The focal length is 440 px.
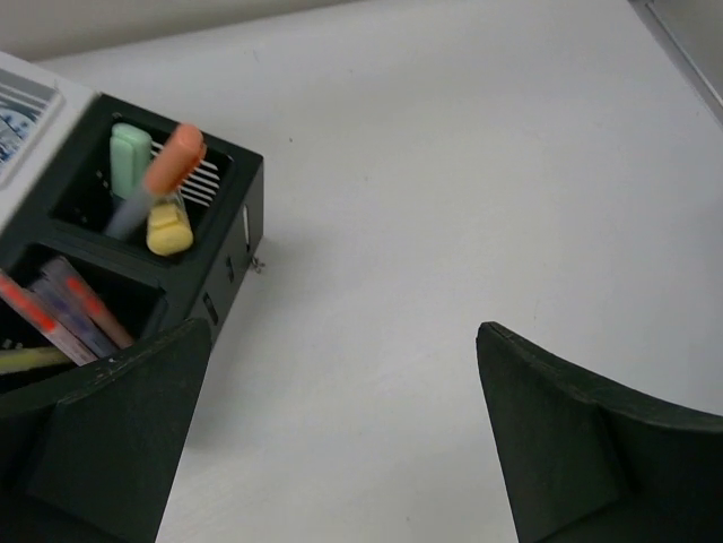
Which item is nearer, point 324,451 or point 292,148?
point 324,451

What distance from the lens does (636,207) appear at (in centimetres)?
49.4

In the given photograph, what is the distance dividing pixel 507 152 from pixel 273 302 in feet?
0.994

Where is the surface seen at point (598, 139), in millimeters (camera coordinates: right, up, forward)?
(284, 163, 515)

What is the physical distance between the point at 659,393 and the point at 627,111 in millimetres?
339

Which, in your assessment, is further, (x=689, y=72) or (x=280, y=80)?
(x=689, y=72)

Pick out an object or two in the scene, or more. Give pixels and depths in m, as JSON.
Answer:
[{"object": "white cup", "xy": [23, 108], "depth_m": 0.282}]

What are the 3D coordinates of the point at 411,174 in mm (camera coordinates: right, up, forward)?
(56, 106, 451)

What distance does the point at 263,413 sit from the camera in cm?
35.4

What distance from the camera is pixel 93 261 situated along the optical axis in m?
0.240

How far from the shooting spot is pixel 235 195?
27.0cm

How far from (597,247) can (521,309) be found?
12.2 cm

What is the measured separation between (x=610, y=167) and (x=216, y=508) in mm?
528

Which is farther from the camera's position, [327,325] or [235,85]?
[235,85]

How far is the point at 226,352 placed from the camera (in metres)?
0.364

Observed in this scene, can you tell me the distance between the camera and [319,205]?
0.421m

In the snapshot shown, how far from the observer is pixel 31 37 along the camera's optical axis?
1.286ft

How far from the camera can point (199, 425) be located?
34.2cm
